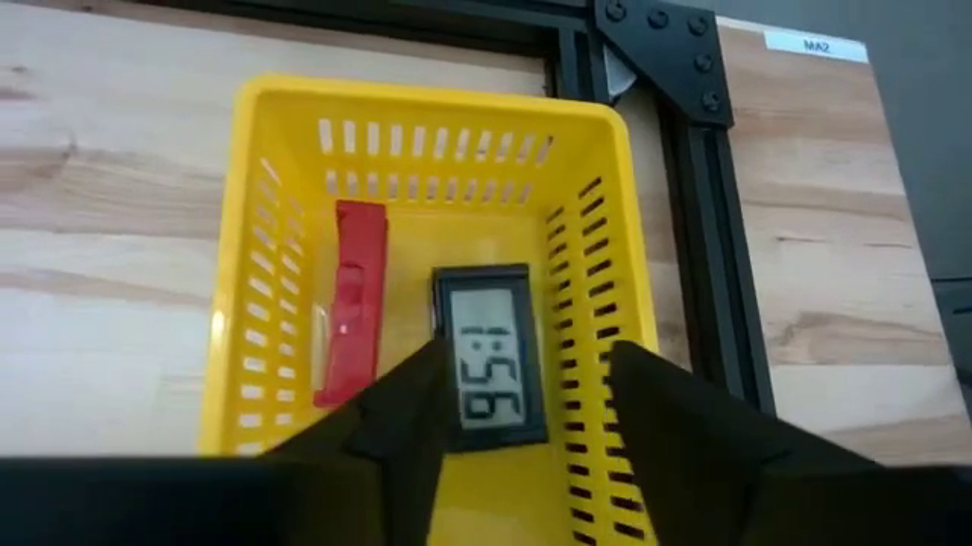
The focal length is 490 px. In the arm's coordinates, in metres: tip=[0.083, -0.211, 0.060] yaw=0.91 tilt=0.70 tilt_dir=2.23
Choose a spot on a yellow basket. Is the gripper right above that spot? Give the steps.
Yellow basket: at (274, 228)
Going straight down, the gripper lands at: (489, 381)
Offset right in the image ≈ -0.067 m
Offset up in the image ≈ 0.042 m
Image right, in the arm's axes = (cos(yaw), sin(yaw)) = (cos(0.91), sin(0.91)) = (0.614, 0.790)
Image up, in the arm's axes = (-sin(yaw), cos(yaw)) = (-0.790, 0.614)
Move = offset right × image right + offset up × image up = -0.067 × (0.614, 0.790) + 0.042 × (-0.790, 0.614) = (-0.074, -0.027) m
New position = tip + move = (0.083, -0.211) + (-0.074, -0.027) = (0.009, -0.238) m
Length of the move = √((-0.074)² + (-0.027)²) = 0.079 m
Lined up (within 0.02 m)? 0.079 ≥ 0.02, so no
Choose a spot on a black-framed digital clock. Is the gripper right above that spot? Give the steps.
Black-framed digital clock: at (489, 360)
Going straight down, the gripper lands at: (489, 381)
Offset right in the image ≈ 0.000 m
Offset up in the image ≈ 0.006 m
Image right, in the arm's axes = (cos(yaw), sin(yaw)) = (cos(0.91), sin(0.91)) = (0.614, 0.790)
Image up, in the arm's axes = (-sin(yaw), cos(yaw)) = (-0.790, 0.614)
Move = offset right × image right + offset up × image up = 0.000 × (0.614, 0.790) + 0.006 × (-0.790, 0.614) = (-0.005, 0.004) m
New position = tip + move = (0.083, -0.211) + (-0.005, 0.004) = (0.078, -0.207) m
Length of the move = √((-0.005)² + 0.004²) = 0.006 m
Lined up (within 0.02 m)? 0.006 < 0.02, so yes
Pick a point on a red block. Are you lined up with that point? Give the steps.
Red block: at (353, 304)
Going straight down, the gripper lands at: (489, 381)
Offset right in the image ≈ -0.042 m
Offset up in the image ≈ 0.019 m
Image right, in the arm's axes = (cos(yaw), sin(yaw)) = (cos(0.91), sin(0.91)) = (0.614, 0.790)
Image up, in the arm's axes = (-sin(yaw), cos(yaw)) = (-0.790, 0.614)
Move = offset right × image right + offset up × image up = -0.042 × (0.614, 0.790) + 0.019 × (-0.790, 0.614) = (-0.041, -0.022) m
New position = tip + move = (0.083, -0.211) + (-0.041, -0.022) = (0.042, -0.233) m
Length of the move = √((-0.041)² + (-0.022)²) = 0.047 m
Lined up (within 0.02 m)? 0.047 ≥ 0.02, so no
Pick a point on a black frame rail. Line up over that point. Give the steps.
Black frame rail: at (714, 241)
Going straight down, the gripper lands at: (489, 381)
Offset right in the image ≈ 0.095 m
Offset up in the image ≈ 0.059 m
Image right, in the arm's axes = (cos(yaw), sin(yaw)) = (cos(0.91), sin(0.91)) = (0.614, 0.790)
Image up, in the arm's axes = (-sin(yaw), cos(yaw)) = (-0.790, 0.614)
Move = offset right × image right + offset up × image up = 0.095 × (0.614, 0.790) + 0.059 × (-0.790, 0.614) = (0.012, 0.111) m
New position = tip + move = (0.083, -0.211) + (0.012, 0.111) = (0.095, -0.100) m
Length of the move = √(0.012² + 0.111²) = 0.112 m
Lined up before moving (within 0.02 m)? 0.112 ≥ 0.02, so no
